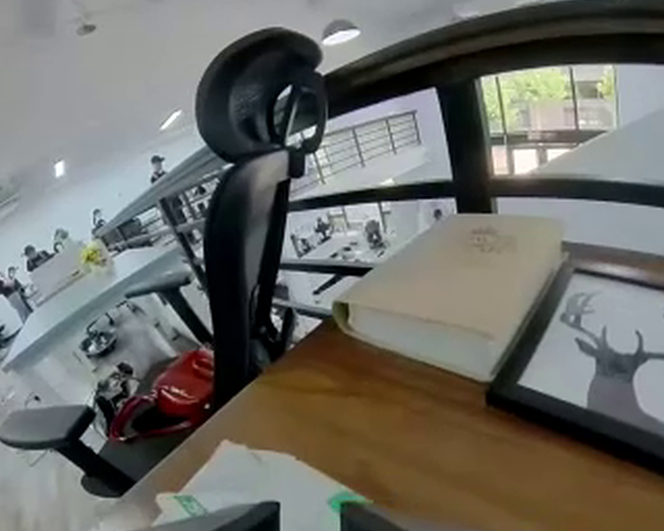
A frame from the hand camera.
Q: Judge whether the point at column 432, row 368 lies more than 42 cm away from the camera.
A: no
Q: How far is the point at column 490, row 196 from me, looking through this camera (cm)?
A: 47.3 cm
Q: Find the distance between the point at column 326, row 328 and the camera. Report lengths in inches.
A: 12.7 in
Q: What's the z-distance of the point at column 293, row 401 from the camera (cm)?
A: 23.9 cm
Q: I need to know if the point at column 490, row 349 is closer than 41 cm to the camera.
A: yes
